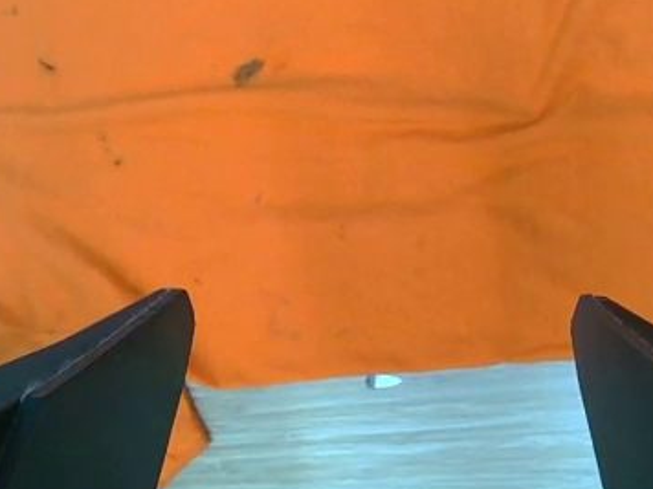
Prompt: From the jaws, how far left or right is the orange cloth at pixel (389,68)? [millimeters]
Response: 2 millimeters to the right

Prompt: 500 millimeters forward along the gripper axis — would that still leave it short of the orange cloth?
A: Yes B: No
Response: B: No

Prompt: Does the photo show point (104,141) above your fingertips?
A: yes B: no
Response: A: yes

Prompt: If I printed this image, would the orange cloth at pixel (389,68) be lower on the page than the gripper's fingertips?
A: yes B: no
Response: B: no

